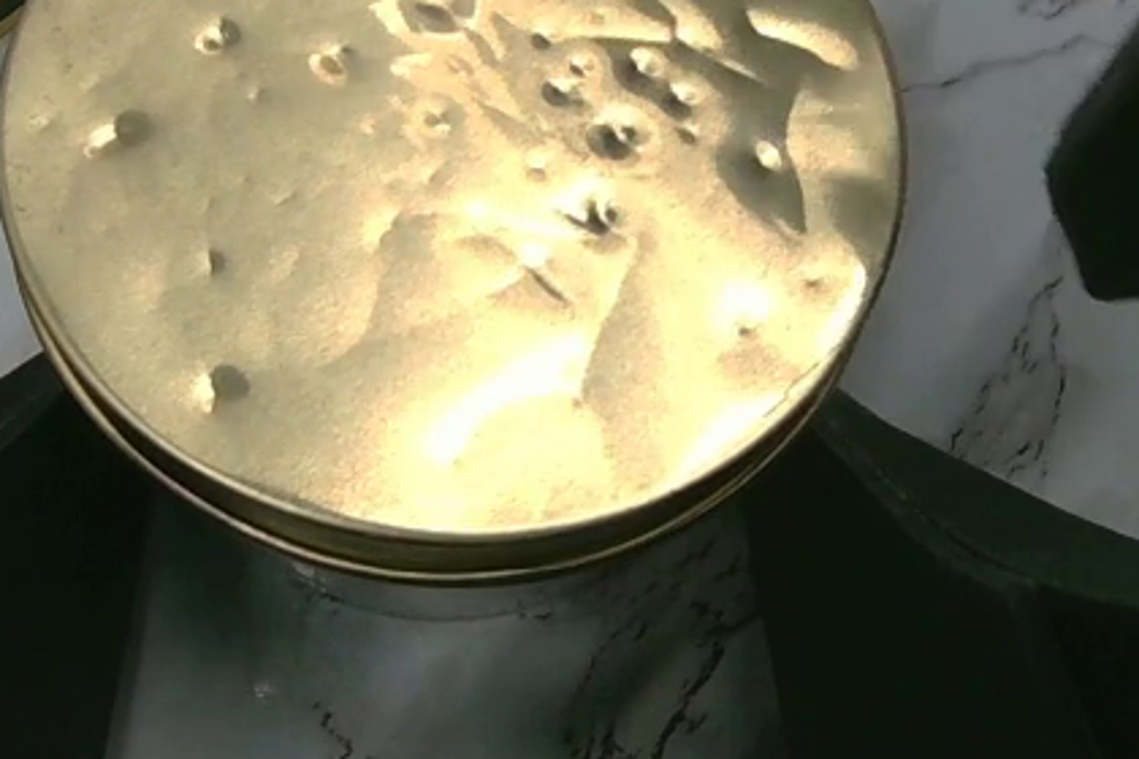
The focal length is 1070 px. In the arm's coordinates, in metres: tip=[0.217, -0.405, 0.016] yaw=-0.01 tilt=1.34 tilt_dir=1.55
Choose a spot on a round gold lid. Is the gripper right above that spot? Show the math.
Round gold lid: at (448, 161)
Going straight down, the gripper lands at: (468, 369)
Error right in the picture ≈ -0.003 m
Error up in the picture ≈ -0.003 m
Picture right, in the arm's axes = (cos(yaw), sin(yaw)) = (cos(-0.01), sin(-0.01)) = (1.000, -0.010)
Picture up, in the arm's axes = (-sin(yaw), cos(yaw)) = (0.010, 1.000)
Move = error right × picture right + error up × picture up = -0.003 × (1.000, -0.010) + (-0.003) × (0.010, 1.000) = (-0.003, -0.003) m
Target = tip + move = (0.217, -0.405) + (-0.003, -0.003) = (0.214, -0.408) m
Length of the move = √((-0.003)² + (-0.003)²) = 0.004 m
Lined up (within 0.02 m)? 0.004 < 0.02, so yes
